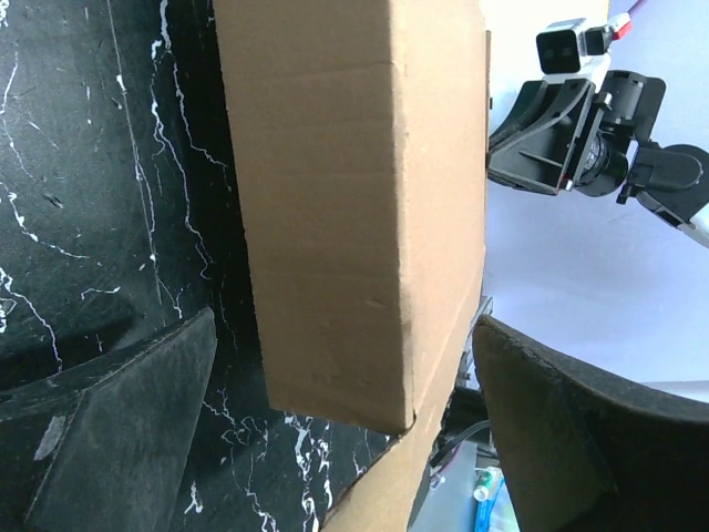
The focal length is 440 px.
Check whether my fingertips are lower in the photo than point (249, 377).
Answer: no
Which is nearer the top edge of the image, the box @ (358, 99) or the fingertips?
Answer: the box @ (358, 99)
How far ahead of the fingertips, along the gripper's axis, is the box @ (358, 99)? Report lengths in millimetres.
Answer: 34 mm
